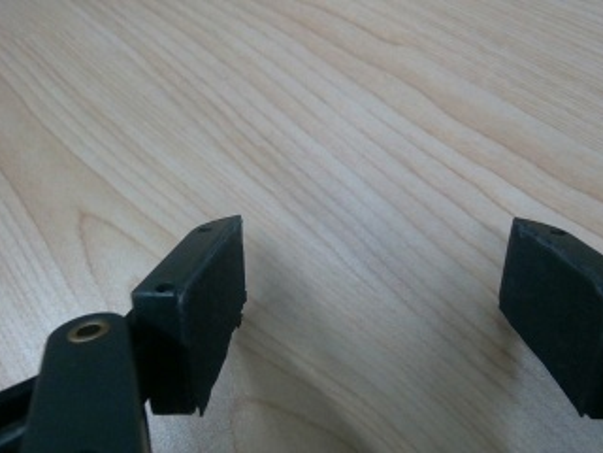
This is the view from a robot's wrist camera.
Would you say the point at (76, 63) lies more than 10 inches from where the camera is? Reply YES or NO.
NO
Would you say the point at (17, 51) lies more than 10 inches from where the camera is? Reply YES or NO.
NO
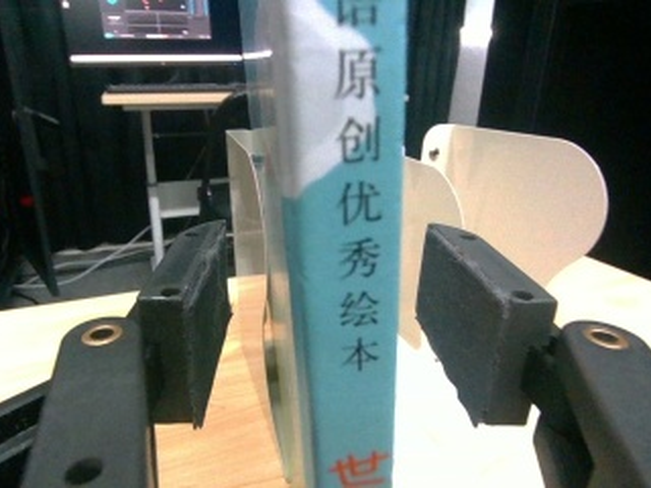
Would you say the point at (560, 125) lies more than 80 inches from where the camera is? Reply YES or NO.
NO
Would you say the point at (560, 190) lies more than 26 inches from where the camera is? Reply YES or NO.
NO
